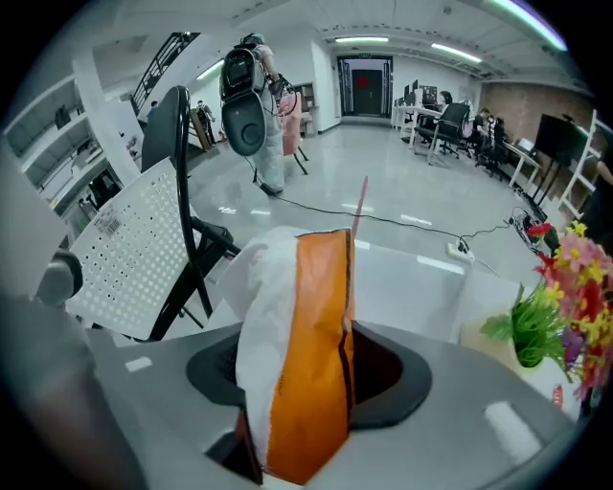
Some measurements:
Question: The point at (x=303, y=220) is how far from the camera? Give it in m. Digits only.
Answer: 0.98

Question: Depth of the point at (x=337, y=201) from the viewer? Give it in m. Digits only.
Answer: 1.06

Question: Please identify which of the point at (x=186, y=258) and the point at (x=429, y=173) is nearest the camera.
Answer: point at (x=186, y=258)

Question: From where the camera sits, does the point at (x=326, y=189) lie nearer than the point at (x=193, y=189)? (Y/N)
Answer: Y.

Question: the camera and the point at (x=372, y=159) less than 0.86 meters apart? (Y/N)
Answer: N.

